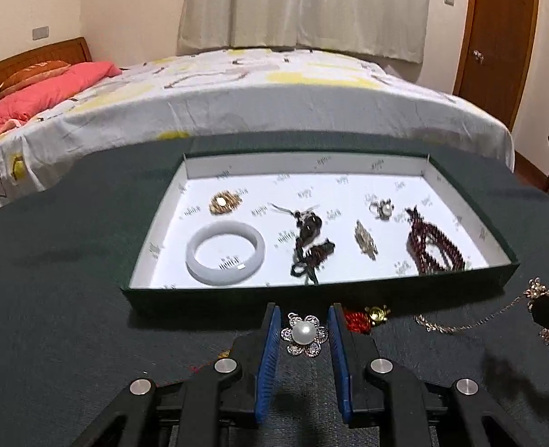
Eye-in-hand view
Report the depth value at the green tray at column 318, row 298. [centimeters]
18
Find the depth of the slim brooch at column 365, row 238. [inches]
10
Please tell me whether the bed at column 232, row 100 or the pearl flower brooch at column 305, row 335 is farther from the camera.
bed
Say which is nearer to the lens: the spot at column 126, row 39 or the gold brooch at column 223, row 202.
gold brooch at column 223, row 202
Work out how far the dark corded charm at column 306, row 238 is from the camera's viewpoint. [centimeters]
24
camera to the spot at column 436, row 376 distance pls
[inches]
6
